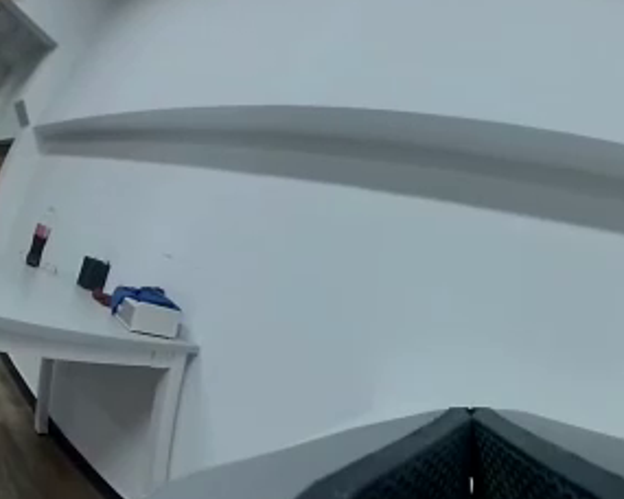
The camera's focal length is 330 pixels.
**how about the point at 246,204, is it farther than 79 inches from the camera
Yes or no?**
no

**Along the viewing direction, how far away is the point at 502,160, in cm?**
around 76.8 centimetres

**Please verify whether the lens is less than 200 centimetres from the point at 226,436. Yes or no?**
yes

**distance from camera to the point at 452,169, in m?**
around 0.836 metres

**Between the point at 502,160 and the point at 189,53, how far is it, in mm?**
around 1390 millimetres

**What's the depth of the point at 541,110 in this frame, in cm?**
around 59.6 centimetres

